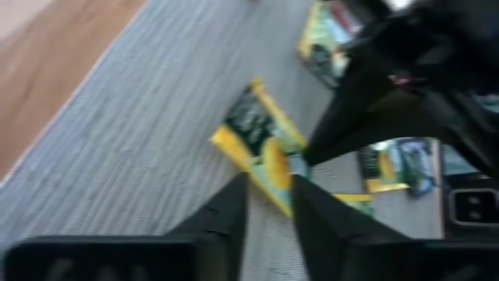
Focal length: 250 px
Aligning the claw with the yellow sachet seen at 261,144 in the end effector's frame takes 0.005 metres to the left and 0.005 metres up.
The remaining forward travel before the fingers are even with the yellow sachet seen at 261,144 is 0.038 metres.
